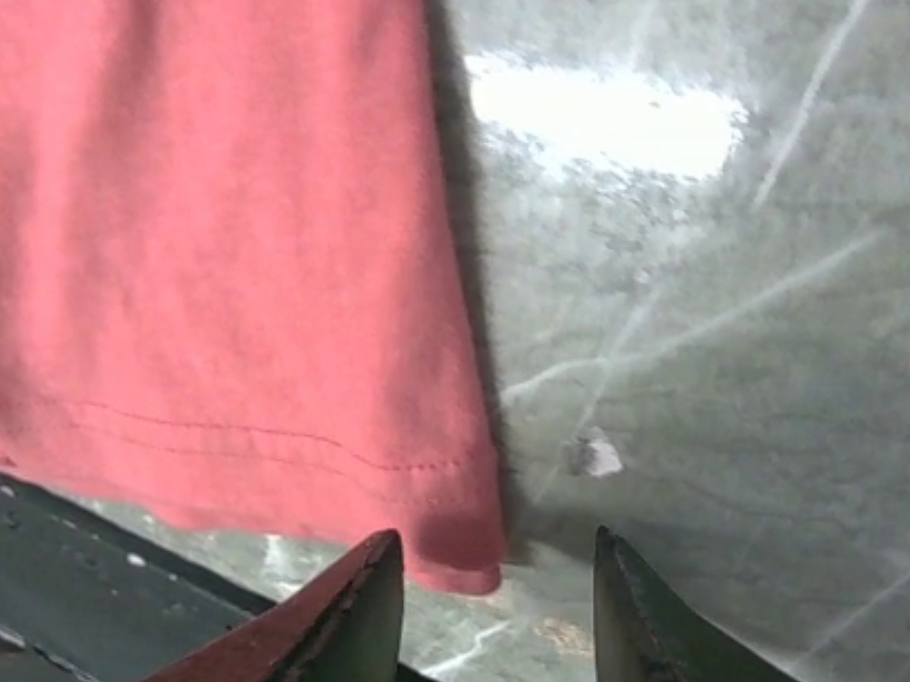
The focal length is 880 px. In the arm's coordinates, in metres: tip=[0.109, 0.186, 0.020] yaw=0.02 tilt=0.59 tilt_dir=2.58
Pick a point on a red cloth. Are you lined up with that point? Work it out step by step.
Red cloth: at (123, 248)
Spot straight below the gripper: (530, 515)
Error right in the image ≈ -0.087 m
Error up in the image ≈ 0.037 m
Image right, in the arm's axes = (cos(yaw), sin(yaw)) = (cos(0.02), sin(0.02)) = (1.000, 0.020)
Image up, in the arm's axes = (-sin(yaw), cos(yaw)) = (-0.020, 1.000)
Move = error right * image right + error up * image up = -0.087 * (1.000, 0.020) + 0.037 * (-0.020, 1.000) = (-0.088, 0.035) m
Goal = tip + move = (0.109, 0.186) + (-0.088, 0.035) = (0.021, 0.221) m
Length of the move = sqrt((-0.088)^2 + 0.035^2) = 0.095 m
Lined up (within 0.02 m)? 0.095 >= 0.02, so no
